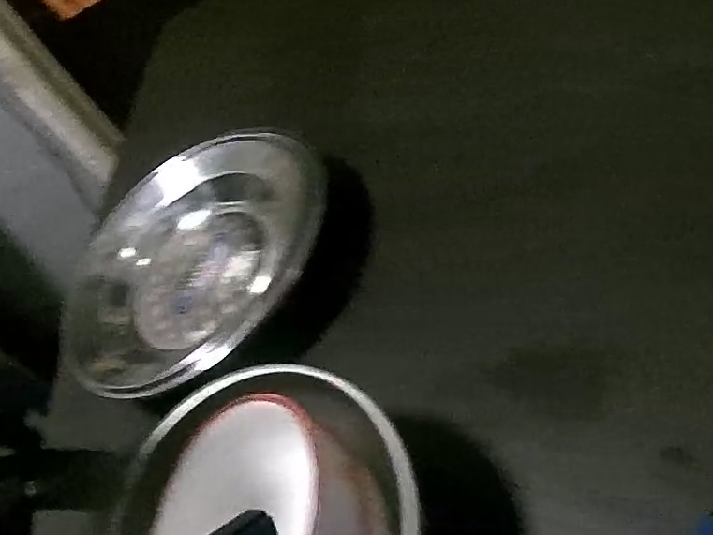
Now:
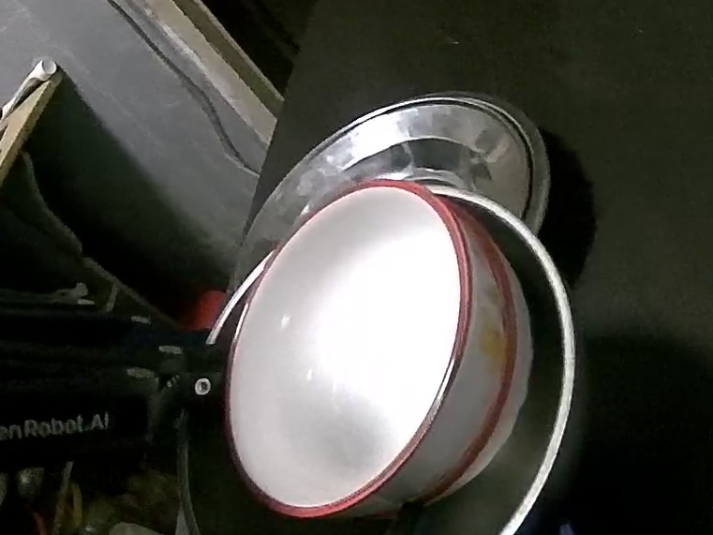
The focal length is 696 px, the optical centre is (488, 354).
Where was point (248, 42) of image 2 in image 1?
[105, 103]
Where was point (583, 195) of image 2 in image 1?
[366, 211]
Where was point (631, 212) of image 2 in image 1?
[408, 221]
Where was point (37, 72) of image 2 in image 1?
out of view
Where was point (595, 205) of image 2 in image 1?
[377, 219]
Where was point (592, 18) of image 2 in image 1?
[388, 48]
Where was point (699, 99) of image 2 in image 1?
[476, 111]
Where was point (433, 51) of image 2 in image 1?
[247, 94]
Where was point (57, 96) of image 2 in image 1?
out of view
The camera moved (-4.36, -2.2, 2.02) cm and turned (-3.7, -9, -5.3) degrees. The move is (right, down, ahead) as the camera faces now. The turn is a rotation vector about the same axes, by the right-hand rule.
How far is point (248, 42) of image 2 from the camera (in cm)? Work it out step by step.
Match in image 1: (105, 103)
Lens distortion: too large to triangulate
Depth by eye ≈ 103.3 cm
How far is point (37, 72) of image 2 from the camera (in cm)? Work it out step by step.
Match in image 1: out of view, so can't triangulate
Depth by eye ≈ 89.7 cm
